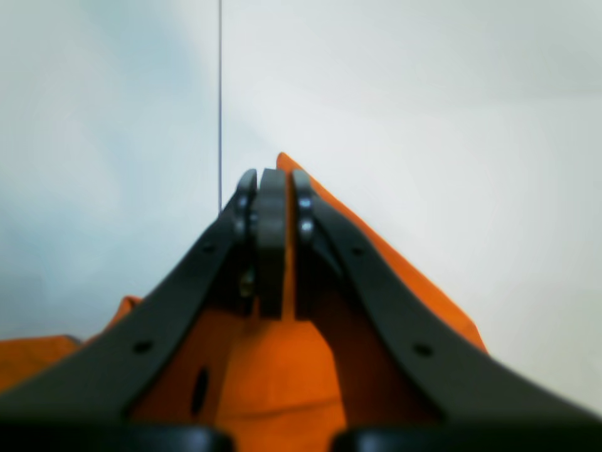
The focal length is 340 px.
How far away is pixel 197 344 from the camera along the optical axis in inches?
2.57

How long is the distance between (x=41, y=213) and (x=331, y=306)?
0.159 metres

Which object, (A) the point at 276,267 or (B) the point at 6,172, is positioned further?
(B) the point at 6,172

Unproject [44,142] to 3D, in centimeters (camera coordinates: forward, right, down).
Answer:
(16.6, -13.0, -4.2)

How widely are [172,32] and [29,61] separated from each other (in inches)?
2.95

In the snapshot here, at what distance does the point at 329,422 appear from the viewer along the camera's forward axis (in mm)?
166

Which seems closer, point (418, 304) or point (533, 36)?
point (418, 304)

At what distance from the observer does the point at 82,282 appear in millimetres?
163

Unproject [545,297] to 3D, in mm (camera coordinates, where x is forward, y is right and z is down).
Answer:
(185, 126, 37)

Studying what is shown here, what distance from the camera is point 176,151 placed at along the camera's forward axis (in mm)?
172

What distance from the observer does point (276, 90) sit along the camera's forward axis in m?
0.179

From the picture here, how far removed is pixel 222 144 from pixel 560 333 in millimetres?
200

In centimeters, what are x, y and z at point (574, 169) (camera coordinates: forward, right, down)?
(19.2, 14.6, -3.1)

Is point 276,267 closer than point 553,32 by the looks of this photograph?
Yes

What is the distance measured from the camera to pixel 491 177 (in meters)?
0.187

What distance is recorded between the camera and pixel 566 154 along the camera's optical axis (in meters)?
0.192

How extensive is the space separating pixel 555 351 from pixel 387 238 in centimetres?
10.4

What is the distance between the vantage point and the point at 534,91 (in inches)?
7.61

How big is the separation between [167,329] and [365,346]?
3.7 cm

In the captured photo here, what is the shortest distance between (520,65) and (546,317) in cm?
13.6

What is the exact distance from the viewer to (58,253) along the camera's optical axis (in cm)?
16.3
